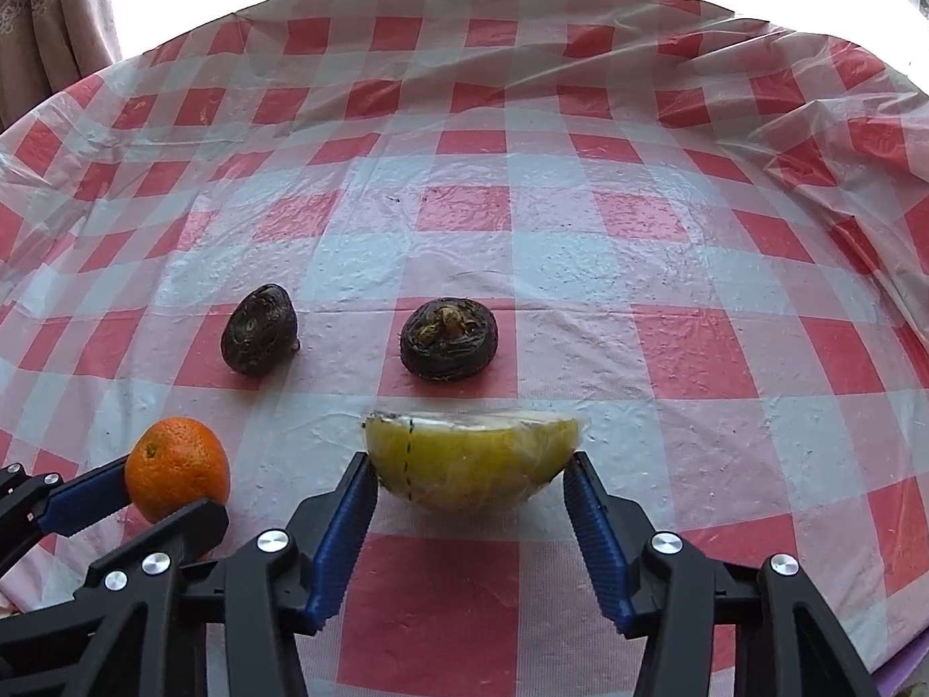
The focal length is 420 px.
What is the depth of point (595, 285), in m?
0.198
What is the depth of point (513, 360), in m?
0.172
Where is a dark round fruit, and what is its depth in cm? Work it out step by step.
Pixel: (452, 336)
Endpoints: (400, 339), (497, 339)
Size in the image = 497 - 400 = 97 px
Real size ~ 3.8 cm
Distance = focal length * real size / size in the image = 420 * 3.8 / 97 = 16.5 cm
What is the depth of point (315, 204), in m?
0.258
